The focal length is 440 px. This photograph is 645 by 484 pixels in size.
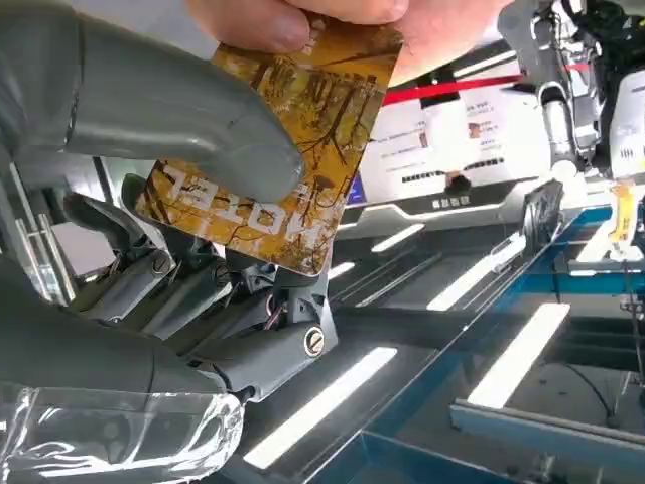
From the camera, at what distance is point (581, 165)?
1704 millimetres

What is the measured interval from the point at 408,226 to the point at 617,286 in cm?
434.7

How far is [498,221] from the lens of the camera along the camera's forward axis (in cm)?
738.0

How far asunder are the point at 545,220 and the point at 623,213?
3.74 m

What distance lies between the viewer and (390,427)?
8.295ft

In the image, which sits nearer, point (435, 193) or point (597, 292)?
point (597, 292)

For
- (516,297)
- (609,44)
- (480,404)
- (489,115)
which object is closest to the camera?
(609,44)

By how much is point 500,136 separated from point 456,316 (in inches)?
162.31

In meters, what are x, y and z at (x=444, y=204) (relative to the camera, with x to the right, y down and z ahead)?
(2.093, -0.652, 7.699)

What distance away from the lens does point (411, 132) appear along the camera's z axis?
7.48m

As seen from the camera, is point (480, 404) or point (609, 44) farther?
point (480, 404)

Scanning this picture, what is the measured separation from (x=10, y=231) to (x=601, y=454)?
3566 millimetres

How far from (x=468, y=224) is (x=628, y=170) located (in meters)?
6.25

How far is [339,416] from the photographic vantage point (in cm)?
307.1

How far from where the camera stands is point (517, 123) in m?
6.80

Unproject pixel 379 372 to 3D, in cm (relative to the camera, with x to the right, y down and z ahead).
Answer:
(42.6, 99.4, 334.4)

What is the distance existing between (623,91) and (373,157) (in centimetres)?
664.9

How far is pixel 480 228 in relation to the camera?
7.50 m

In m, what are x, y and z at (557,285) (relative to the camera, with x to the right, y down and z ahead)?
(2.265, 0.425, 4.365)

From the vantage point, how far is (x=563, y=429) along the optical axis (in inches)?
81.87

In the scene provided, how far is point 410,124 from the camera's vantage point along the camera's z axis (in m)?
7.45

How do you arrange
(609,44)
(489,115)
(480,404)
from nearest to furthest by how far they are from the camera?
1. (609,44)
2. (480,404)
3. (489,115)
